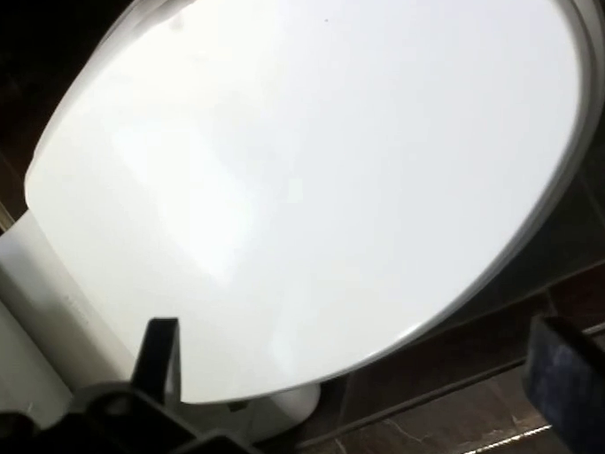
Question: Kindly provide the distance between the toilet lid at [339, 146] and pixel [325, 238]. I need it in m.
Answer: Close to 0.073 metres.

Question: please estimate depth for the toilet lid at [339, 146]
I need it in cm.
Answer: 49.2 centimetres from the camera.

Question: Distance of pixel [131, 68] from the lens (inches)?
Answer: Pixel [131, 68] sits about 19.6 inches away.

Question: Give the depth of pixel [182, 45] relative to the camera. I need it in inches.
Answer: I'd estimate 19.1 inches.

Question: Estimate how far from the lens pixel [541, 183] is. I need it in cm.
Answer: Pixel [541, 183] sits about 47.8 centimetres away.

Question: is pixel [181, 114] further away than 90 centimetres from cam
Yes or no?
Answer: No.

